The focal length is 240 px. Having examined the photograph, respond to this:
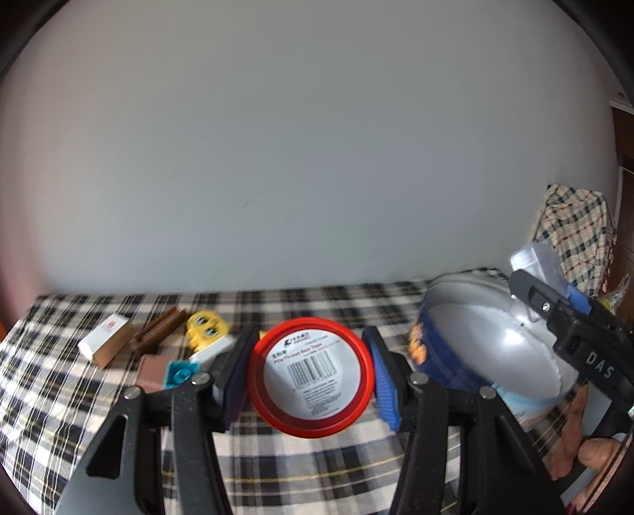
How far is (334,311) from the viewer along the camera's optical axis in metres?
0.351

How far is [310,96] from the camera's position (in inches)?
11.33

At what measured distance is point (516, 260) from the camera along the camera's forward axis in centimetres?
11.8

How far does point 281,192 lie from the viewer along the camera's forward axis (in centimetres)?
34.7

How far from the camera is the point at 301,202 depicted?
1.176ft

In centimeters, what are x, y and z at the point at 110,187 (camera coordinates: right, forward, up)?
(-32.4, 27.7, 13.5)

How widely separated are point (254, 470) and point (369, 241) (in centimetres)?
37.0

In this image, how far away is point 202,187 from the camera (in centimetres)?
32.0

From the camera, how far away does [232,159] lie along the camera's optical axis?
31.3 centimetres

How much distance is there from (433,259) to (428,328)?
0.287 meters

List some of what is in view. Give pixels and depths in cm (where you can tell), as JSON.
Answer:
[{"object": "checked tablecloth", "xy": [60, 395]}, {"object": "round red-rimmed tape roll", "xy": [313, 376], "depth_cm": 9.2}]

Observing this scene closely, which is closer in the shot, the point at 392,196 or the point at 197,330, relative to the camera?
the point at 197,330

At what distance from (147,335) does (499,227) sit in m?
0.751

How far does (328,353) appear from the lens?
98mm

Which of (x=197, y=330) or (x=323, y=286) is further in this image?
(x=323, y=286)

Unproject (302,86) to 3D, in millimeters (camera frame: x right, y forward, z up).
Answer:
(-11, 278, 268)

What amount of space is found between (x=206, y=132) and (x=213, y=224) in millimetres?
142
